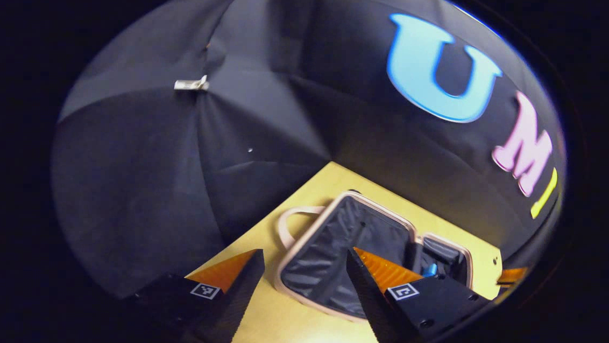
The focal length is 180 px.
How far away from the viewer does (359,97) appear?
42.3cm

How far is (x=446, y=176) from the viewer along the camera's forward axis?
41.8 cm

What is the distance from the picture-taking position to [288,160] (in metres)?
0.643

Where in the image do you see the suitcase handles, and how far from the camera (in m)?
(282, 224), 0.320 m

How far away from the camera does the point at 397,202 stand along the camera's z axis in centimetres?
55.8

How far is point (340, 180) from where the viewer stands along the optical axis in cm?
58.4

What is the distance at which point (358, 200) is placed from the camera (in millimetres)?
415

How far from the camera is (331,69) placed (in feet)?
1.320

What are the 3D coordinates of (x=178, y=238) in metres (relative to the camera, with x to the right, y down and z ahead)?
(-0.477, 0.285, 0.473)

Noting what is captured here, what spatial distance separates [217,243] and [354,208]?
606 millimetres

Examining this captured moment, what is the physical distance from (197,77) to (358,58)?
424mm

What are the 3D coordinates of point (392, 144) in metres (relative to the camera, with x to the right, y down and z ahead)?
(0.265, -0.095, 0.467)

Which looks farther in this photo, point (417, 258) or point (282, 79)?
point (282, 79)

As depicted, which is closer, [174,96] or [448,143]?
[174,96]

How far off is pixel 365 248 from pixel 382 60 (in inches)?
19.72

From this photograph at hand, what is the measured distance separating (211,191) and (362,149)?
544 millimetres

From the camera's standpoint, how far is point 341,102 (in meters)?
0.461

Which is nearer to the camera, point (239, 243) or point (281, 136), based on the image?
point (239, 243)
